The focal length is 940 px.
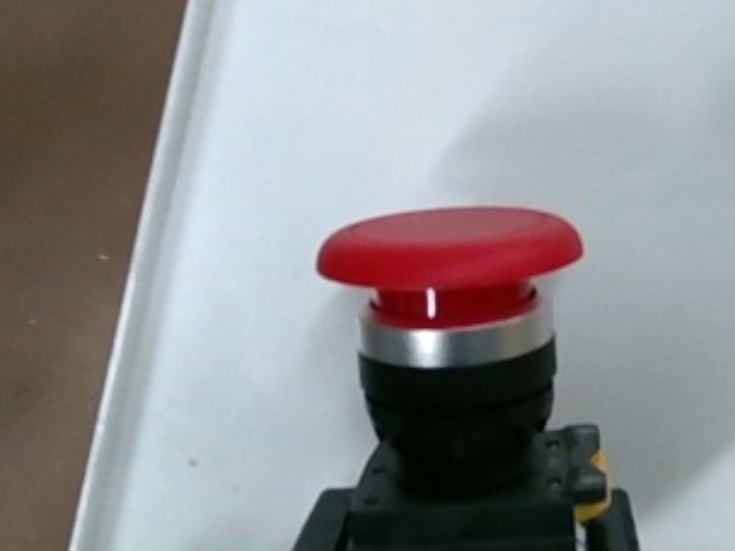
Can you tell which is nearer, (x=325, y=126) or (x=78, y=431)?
(x=325, y=126)

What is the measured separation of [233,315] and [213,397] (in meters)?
0.018

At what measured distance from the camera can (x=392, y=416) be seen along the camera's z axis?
0.133m

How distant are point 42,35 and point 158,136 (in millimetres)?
50

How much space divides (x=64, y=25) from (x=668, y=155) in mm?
229

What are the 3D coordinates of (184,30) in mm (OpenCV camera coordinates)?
(-60, -82, 320)

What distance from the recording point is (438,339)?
0.127 m

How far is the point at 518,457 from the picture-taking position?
0.445ft

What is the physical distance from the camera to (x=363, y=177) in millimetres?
181

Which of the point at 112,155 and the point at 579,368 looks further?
the point at 112,155

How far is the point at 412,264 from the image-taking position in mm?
127

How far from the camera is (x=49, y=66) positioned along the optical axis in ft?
1.088

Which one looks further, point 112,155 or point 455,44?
point 112,155

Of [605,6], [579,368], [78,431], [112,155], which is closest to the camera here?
[605,6]

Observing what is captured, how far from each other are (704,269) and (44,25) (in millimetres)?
243

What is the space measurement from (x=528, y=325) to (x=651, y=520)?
0.088m

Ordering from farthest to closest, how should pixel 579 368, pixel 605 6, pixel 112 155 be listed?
pixel 112 155 → pixel 579 368 → pixel 605 6

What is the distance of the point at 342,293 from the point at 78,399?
0.205 meters

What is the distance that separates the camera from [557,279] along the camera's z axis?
18.2 cm

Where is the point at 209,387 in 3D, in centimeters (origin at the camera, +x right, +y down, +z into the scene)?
(-3.1, 2.2, 19.8)

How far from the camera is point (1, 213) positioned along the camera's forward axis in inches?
13.71

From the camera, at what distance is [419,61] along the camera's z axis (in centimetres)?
17.4

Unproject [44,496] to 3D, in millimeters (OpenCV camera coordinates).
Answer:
(-116, 80, 375)
